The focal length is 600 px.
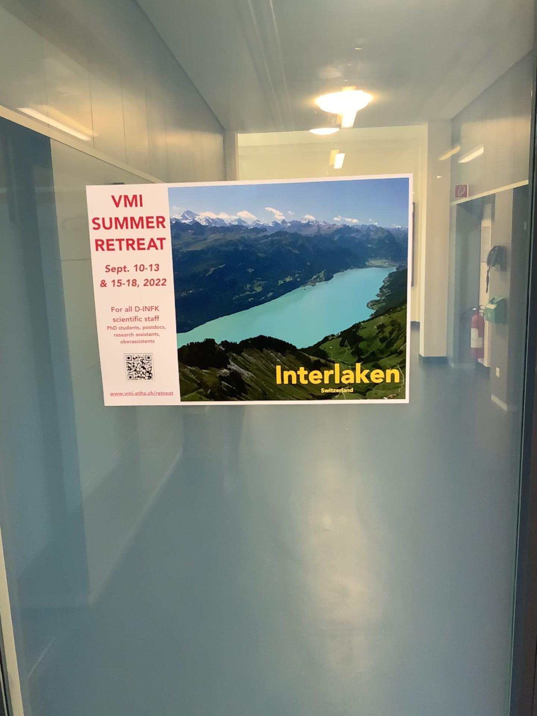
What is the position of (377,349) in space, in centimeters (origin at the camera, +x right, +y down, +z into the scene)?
(15, 0, 80)

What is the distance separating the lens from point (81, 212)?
2570 mm

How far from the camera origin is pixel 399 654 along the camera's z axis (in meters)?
2.39

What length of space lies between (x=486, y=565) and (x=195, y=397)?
2703 millimetres

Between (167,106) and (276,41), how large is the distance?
3.11 ft

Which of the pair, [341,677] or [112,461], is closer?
[341,677]

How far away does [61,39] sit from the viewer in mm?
2561

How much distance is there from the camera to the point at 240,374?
812 millimetres

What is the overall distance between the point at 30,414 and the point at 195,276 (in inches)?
83.4

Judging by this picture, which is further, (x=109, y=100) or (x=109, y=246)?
(x=109, y=100)

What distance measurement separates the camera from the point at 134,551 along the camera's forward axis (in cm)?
326

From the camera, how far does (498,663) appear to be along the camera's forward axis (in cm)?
237

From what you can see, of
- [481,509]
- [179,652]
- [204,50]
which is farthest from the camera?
[204,50]

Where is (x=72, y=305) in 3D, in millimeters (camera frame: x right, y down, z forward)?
(-831, -193, 2547)

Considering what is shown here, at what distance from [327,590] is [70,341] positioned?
5.47 feet

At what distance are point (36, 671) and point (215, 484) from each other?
6.35 feet

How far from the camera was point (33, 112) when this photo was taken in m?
2.31

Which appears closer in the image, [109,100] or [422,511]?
[109,100]

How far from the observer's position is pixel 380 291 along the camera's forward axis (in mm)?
776

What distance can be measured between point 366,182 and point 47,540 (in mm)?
2522

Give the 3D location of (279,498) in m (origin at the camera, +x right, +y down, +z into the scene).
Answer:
(0.08, 0.97, 3.92)

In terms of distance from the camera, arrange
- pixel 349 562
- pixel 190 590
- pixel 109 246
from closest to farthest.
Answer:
pixel 109 246, pixel 190 590, pixel 349 562

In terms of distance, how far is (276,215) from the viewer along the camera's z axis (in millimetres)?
776
